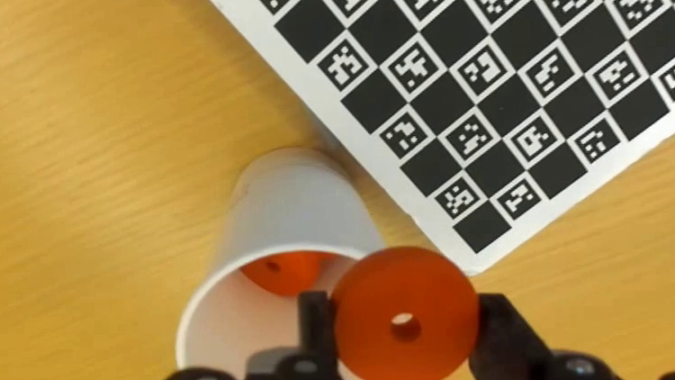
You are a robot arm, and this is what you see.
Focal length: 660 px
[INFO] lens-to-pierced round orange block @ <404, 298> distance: 0.156 m
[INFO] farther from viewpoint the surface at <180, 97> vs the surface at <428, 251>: the surface at <180, 97>
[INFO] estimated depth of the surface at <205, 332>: 0.230 m
